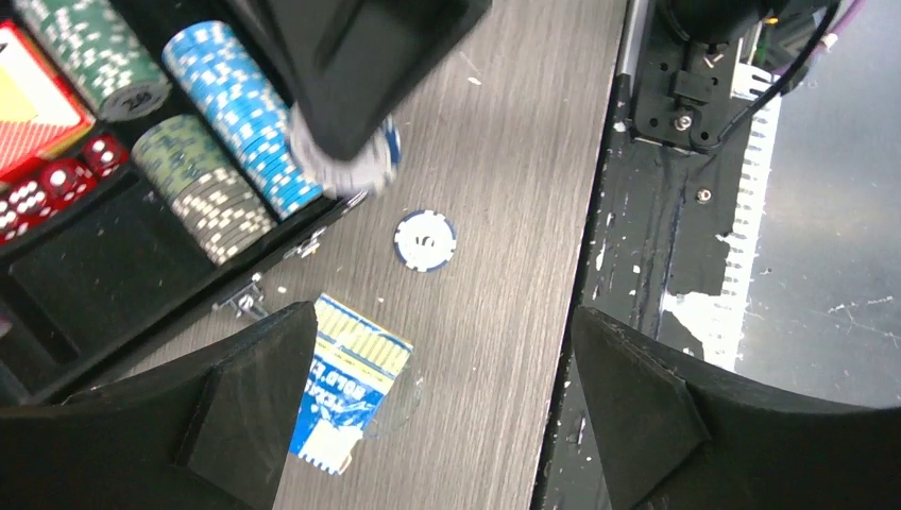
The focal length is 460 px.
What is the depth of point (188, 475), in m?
0.077
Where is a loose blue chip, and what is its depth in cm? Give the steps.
Location: (425, 240)
Opposite edges: (411, 213), (438, 268)
Span in pixels = sqrt((438 - 411)^2 + (268 - 213)^2) = 61 px
Physical span ≈ 4.0 cm
Distance from the camera = focal length * physical span / span in pixels = 460 * 4.0 / 61 = 30.2 cm
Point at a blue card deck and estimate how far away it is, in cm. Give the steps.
Location: (355, 372)
Opposite edges: (292, 453), (367, 319)
Span in pixels = sqrt((367 - 292)^2 + (453 - 319)^2) = 154 px
Physical span ≈ 9.0 cm
Distance from the camera = focal length * physical span / span in pixels = 460 * 9.0 / 154 = 26.9 cm
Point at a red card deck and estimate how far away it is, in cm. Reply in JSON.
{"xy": [26, 106], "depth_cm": 24.2}
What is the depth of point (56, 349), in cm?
25.4
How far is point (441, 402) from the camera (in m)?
0.307
